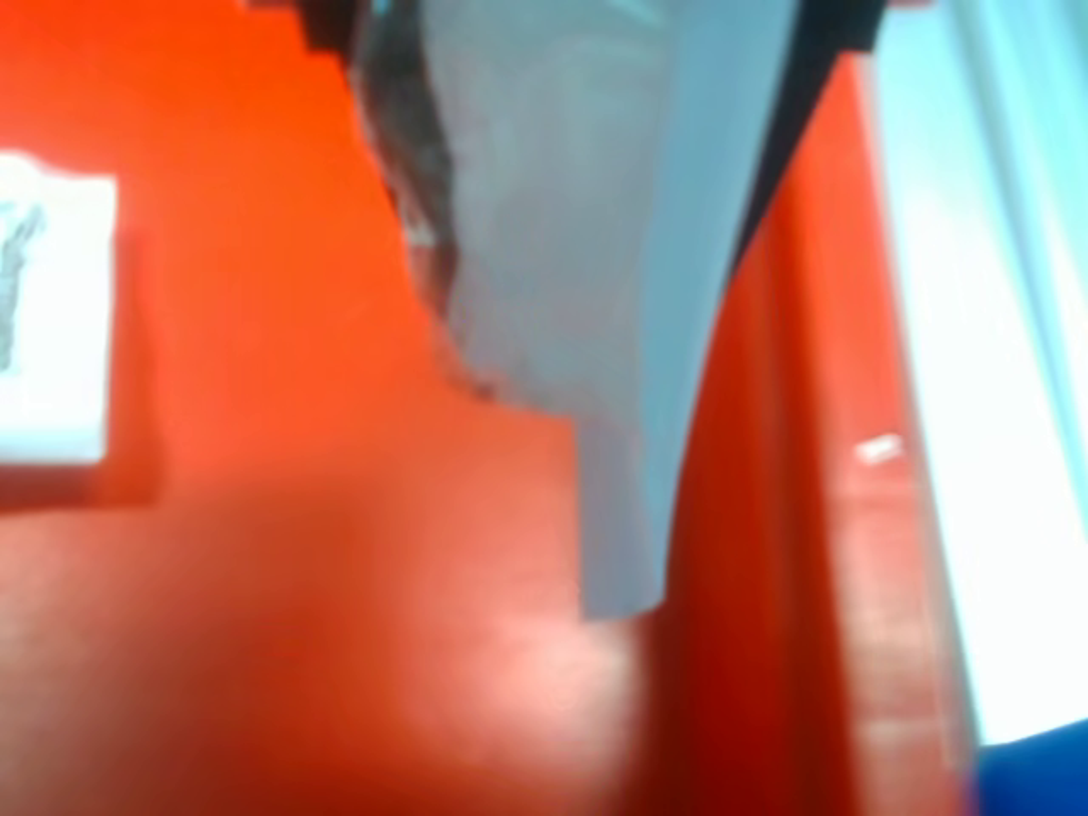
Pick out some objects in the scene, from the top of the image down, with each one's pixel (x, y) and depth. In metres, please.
1. white box: [56, 230], 0.223 m
2. blue object: [1046, 774], 0.200 m

